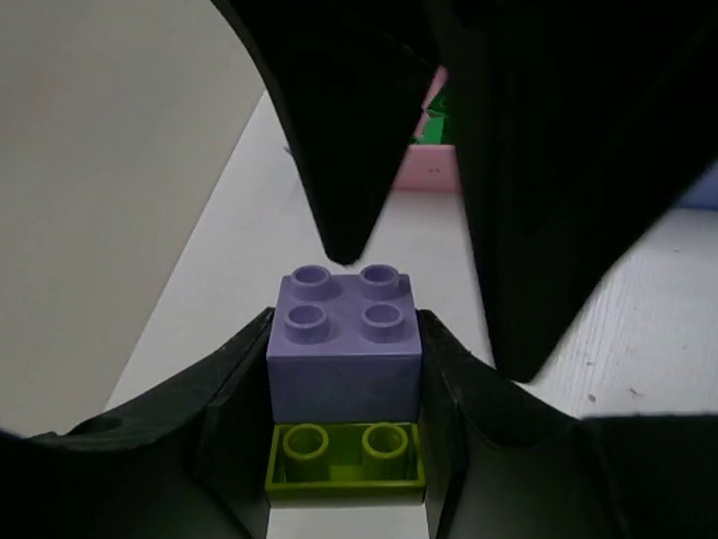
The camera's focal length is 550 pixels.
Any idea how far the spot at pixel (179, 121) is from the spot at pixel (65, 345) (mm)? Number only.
275

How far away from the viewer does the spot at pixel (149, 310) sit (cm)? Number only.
64.5

